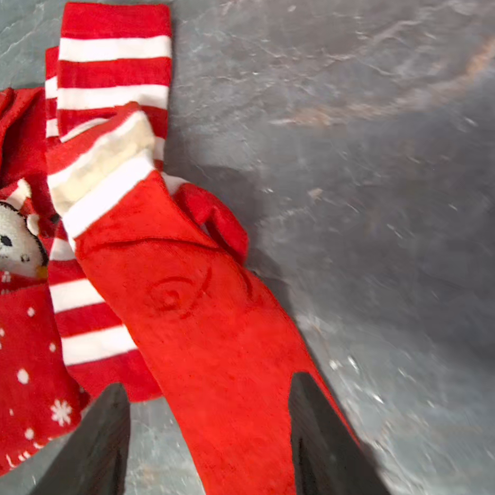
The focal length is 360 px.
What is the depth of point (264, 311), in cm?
18.2
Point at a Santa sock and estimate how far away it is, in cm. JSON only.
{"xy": [213, 331], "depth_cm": 19.2}
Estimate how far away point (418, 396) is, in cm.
15.6
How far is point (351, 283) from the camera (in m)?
0.175
